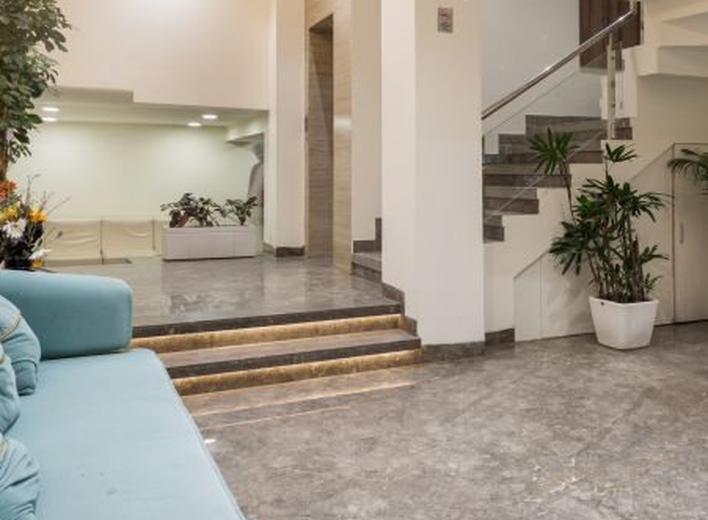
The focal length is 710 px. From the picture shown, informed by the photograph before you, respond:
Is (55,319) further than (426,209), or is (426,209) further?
(426,209)

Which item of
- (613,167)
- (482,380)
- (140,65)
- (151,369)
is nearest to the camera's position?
(151,369)

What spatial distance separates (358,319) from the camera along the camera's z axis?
5075mm

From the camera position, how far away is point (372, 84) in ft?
21.2

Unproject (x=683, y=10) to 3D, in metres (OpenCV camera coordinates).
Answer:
(2.46, -1.85, 4.84)

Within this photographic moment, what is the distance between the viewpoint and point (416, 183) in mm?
4700

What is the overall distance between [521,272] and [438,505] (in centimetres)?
270

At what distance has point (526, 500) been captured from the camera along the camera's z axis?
2800mm

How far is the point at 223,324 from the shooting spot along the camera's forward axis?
4.81 meters

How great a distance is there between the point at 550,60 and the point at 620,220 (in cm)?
309

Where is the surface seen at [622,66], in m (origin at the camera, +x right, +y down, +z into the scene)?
(2.24, -1.60, 5.56)

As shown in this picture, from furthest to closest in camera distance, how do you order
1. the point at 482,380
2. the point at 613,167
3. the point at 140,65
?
the point at 140,65, the point at 613,167, the point at 482,380

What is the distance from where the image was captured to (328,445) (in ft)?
11.4

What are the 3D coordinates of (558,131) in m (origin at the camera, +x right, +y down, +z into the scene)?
(1.83, -1.14, 6.10)

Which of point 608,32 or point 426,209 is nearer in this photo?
point 426,209

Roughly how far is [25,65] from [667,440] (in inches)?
174

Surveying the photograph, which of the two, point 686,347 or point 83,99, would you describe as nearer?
point 686,347

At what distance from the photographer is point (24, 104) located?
4822 millimetres

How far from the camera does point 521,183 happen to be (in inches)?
212

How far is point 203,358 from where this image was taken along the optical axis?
4.48m

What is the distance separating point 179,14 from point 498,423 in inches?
235

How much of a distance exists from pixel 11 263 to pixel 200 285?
223 centimetres

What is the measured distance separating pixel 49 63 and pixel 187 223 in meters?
3.41
